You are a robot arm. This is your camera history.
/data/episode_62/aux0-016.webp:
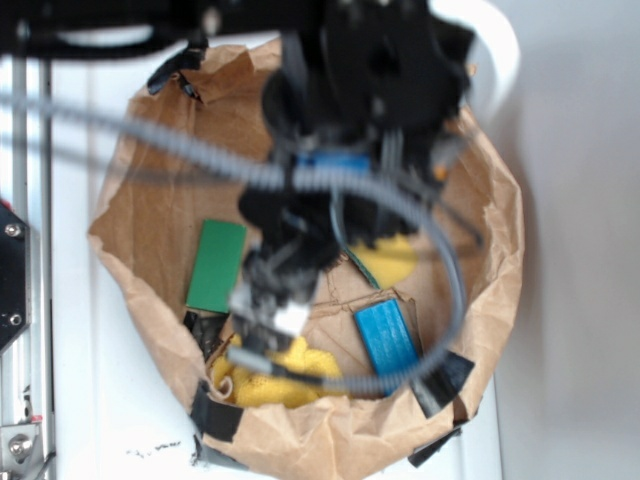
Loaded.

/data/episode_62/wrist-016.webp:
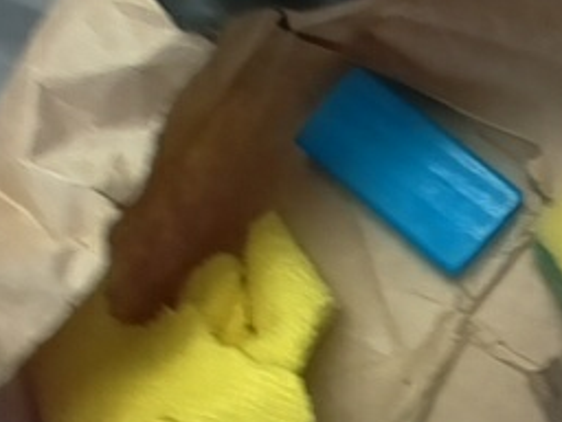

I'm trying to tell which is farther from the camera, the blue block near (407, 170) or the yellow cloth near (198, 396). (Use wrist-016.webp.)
the blue block
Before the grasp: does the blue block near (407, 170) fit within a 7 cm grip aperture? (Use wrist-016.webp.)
yes
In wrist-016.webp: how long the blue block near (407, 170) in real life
6 cm
